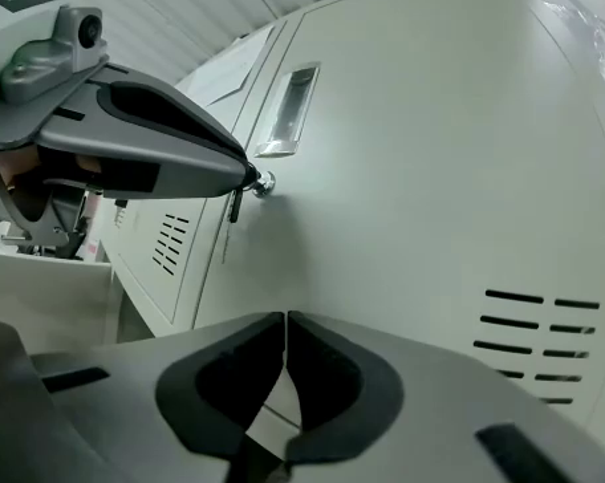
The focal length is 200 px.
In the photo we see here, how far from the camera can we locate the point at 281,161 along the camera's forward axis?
143 millimetres

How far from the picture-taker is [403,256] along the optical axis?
0.094 m

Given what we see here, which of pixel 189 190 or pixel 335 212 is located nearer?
pixel 189 190

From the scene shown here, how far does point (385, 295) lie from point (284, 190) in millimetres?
91

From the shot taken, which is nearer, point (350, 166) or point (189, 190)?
point (189, 190)

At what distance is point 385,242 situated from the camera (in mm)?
100

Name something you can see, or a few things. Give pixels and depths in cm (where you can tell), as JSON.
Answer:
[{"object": "key", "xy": [239, 193]}, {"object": "closed vented door", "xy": [453, 177], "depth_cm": 8.7}]

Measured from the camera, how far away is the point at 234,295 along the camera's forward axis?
141 millimetres

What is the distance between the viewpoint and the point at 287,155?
5.54 inches

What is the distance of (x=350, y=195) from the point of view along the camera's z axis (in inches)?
4.43

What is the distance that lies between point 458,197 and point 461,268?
0.034 metres

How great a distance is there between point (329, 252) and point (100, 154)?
0.398 ft

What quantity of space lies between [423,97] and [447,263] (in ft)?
0.328

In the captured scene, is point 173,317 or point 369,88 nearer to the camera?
point 369,88

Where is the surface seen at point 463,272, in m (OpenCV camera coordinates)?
(0.073, 0.016, 0.080)

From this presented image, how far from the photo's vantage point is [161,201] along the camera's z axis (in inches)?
9.43

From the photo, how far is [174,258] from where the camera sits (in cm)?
19.1

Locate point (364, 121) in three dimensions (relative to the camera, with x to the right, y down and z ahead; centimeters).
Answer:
(4.2, -7.7, 11.5)
